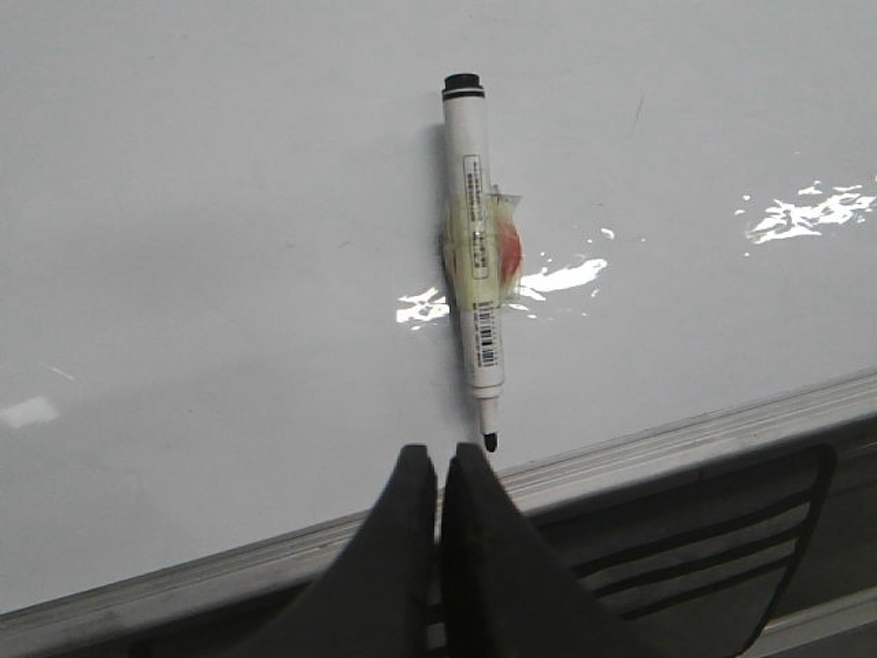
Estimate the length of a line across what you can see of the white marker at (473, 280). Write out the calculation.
True span ≈ 14.0 cm
Edge pixels: (458, 74), (487, 449)
Span in pixels = √((487 - 458)² + (449 - 74)²) = 376 px
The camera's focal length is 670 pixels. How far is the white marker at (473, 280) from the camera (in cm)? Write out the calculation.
Depth = focal length × true span / span in pixels = 670 × 14.0 / 376 = 24.9 cm
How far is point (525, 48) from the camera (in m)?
0.268
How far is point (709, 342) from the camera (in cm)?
28.1
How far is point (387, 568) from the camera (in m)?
0.076
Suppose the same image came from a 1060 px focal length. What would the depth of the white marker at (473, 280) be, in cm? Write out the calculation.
Depth = focal length × true span / span in pixels = 1060 × 14.0 / 376 = 39.5 cm
